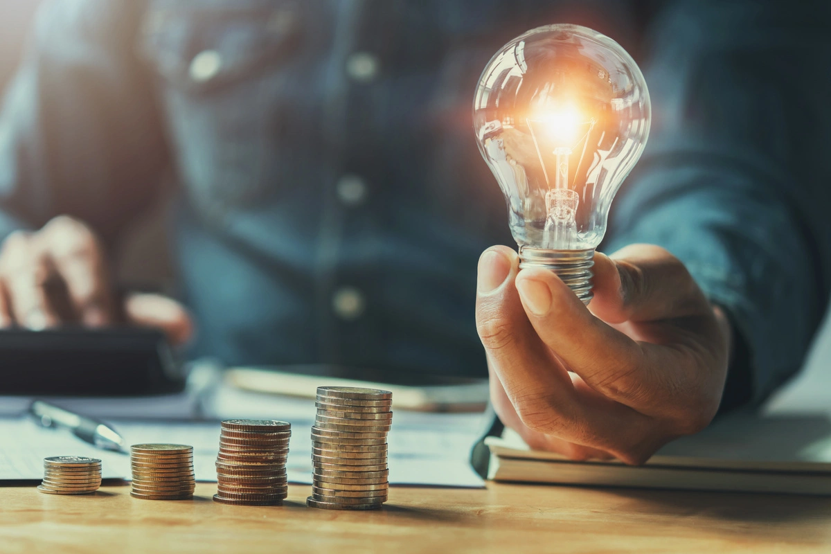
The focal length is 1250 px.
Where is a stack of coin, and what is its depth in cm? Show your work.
Pixel: (350, 449)
Edge pixels: (345, 509), (354, 387)
Apparent span = sqrt((354 - 345)^2 + (509 - 387)^2) = 122 px
Physical span: about 4.1 cm
Depth = focal length * physical span / apparent span = 1250 * 4.1 / 122 = 42.0 cm
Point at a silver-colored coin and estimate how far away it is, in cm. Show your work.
Pixel: (340, 505)
Edge pixels: (306, 503), (381, 507)
Apparent span = sqrt((381 - 306)^2 + (507 - 503)^2) = 75 px
Physical span: about 2.5 cm
Depth = focal length * physical span / apparent span = 1250 * 2.5 / 75 = 41.7 cm
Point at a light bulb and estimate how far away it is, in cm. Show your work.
Pixel: (560, 140)
Edge pixels: (560, 277), (562, 25)
Apparent span = sqrt((562 - 560)^2 + (277 - 25)^2) = 252 px
Physical span: about 8.8 cm
Depth = focal length * physical span / apparent span = 1250 * 8.8 / 252 = 43.7 cm
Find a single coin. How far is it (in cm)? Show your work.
Pixel: (354, 415)
Edge pixels: (317, 412), (391, 417)
Apparent span = sqrt((391 - 317)^2 + (417 - 412)^2) = 74 px
Physical span: about 2.5 cm
Depth = focal length * physical span / apparent span = 1250 * 2.5 / 74 = 42.2 cm
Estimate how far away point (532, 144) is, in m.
0.437
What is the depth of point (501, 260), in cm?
40.7
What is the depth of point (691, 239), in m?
0.618
